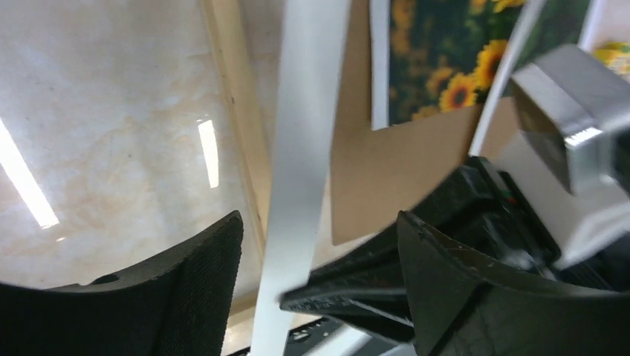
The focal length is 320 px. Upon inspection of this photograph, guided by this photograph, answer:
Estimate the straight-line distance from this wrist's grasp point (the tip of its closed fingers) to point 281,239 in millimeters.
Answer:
21

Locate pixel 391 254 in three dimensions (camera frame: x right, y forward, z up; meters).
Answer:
(0.036, 0.164, -0.039)

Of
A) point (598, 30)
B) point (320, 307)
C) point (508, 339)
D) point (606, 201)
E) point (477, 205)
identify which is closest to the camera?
point (508, 339)

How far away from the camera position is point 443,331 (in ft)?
0.307

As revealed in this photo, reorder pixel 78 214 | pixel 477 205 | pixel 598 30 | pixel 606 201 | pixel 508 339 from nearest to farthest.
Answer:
pixel 508 339
pixel 606 201
pixel 477 205
pixel 78 214
pixel 598 30

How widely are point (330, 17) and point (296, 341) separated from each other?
375 mm

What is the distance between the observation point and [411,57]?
0.925 ft

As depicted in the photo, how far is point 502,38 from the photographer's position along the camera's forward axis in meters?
0.316

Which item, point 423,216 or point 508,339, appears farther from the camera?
point 423,216

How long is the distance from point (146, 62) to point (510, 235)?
0.225 meters

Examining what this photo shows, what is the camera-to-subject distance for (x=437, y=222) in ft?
0.506

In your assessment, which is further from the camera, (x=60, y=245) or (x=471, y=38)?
(x=471, y=38)

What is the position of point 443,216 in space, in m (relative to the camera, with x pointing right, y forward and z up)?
(0.059, 0.152, -0.018)

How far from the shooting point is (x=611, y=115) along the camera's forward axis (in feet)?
0.315

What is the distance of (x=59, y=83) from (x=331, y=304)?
0.677 ft

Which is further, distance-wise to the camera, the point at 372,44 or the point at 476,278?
the point at 372,44

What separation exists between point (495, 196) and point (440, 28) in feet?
0.656

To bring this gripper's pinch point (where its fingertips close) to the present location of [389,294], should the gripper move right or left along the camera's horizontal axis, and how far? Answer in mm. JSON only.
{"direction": "right", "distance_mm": 35}

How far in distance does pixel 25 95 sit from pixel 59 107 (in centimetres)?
1.6

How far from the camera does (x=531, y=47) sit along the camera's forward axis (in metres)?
0.339

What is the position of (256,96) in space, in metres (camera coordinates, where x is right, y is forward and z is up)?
(-0.048, 0.240, 0.061)

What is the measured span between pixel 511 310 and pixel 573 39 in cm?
43.1

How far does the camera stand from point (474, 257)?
0.298 ft

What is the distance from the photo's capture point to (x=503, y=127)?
374 mm

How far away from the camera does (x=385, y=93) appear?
0.284 metres

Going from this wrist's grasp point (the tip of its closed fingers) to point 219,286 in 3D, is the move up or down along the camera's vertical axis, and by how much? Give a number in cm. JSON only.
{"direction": "down", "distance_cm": 1.9}

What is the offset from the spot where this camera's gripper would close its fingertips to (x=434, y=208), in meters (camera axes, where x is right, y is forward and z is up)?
(0.056, 0.009, 0.004)
